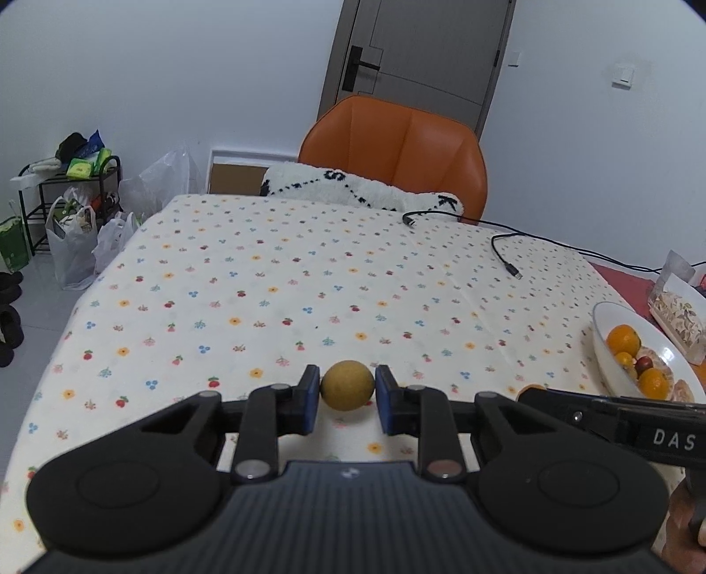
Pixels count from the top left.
In terms of depth, which comes first from the camera: pixel (182, 96) or pixel (522, 380)?
Answer: pixel (522, 380)
How far away from the viewer does pixel (182, 181) sit? Report lengths in m. Just the number.
Answer: 1.2
Guess how far pixel (600, 356) is from the lens. Report lengths in m. Just the number.
Answer: 0.2
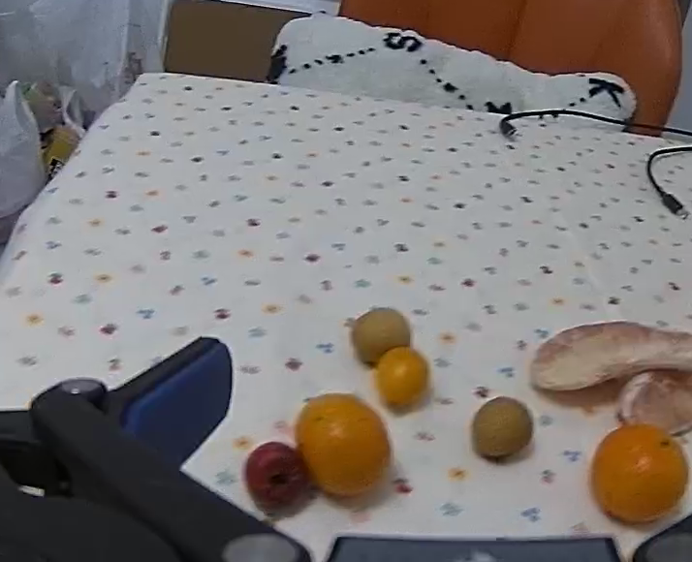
In terms of depth, which comes first from the camera: pixel (564, 338) or pixel (255, 141)?
Answer: pixel (564, 338)
How far away from the viewer does pixel (459, 208) sit? Report lengths in m. Just the number.
Answer: 0.5
Guess how far pixel (490, 139) is from the lens. Report lengths in m. Just the number.
Answer: 0.6
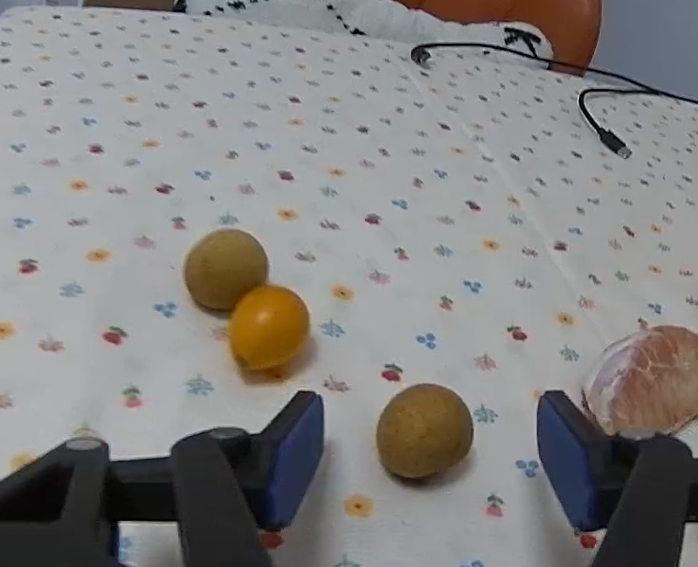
In terms of depth, which comes first from the camera: pixel (34, 286) or pixel (282, 552)?
Answer: pixel (282, 552)
How far away from the viewer does pixel (16, 331) sit? Report lengths in m. Just the number.
Answer: 0.2
Guess how far pixel (55, 63) is from the lens. Report lengths in m. Just the number.
Answer: 0.3
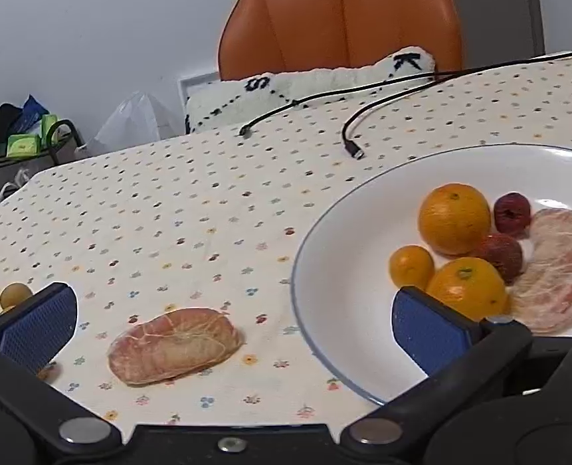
In terms of depth, which comes first from the camera: pixel (423, 6) or pixel (188, 267)?
Answer: pixel (188, 267)
How far away from the viewer does pixel (14, 162) sit? Report lengths in m. Just the number.
Answer: 1.8
Guess how far pixel (357, 206) is from the lens. Report lengths in m. Just the number.
Answer: 0.3
